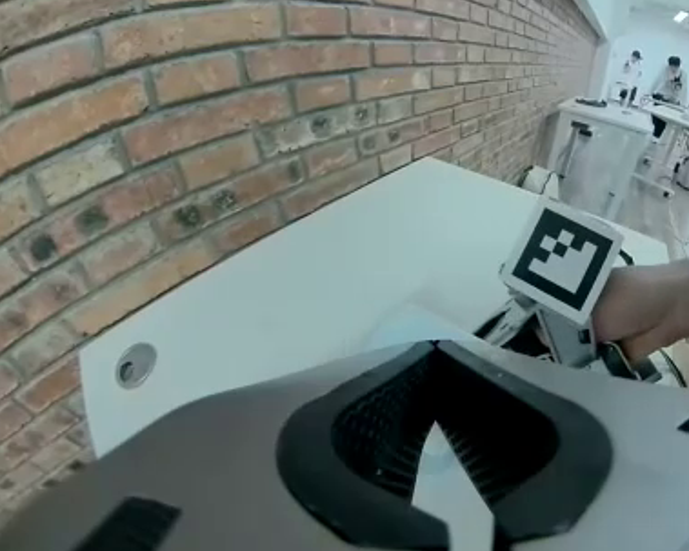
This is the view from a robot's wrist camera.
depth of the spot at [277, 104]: 379 mm
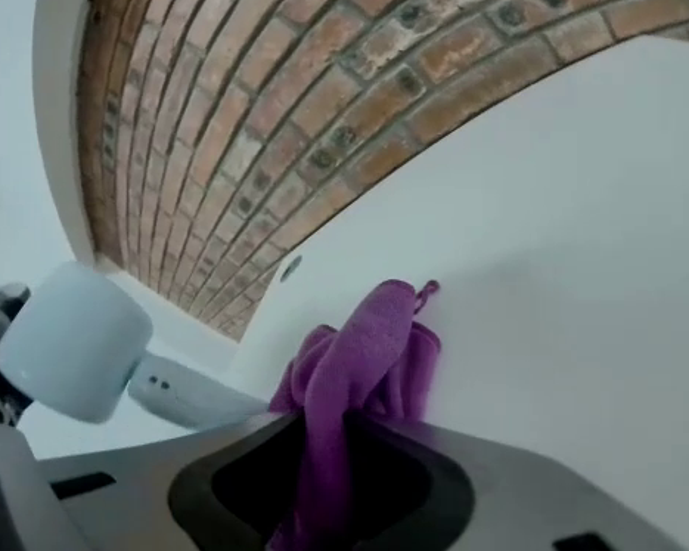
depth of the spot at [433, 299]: 150 mm
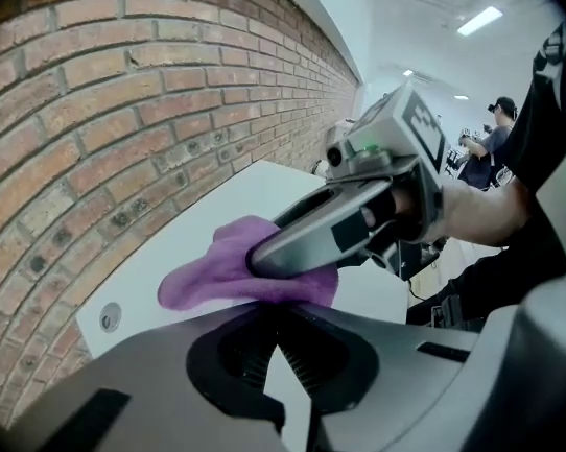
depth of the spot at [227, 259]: 113 mm
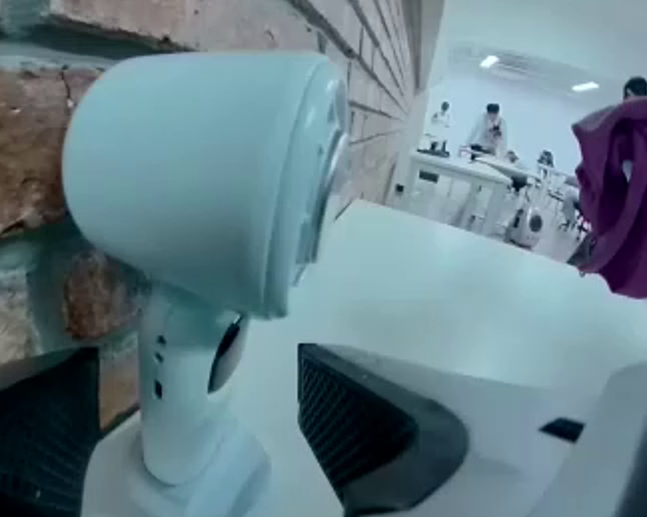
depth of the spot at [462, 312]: 353 mm
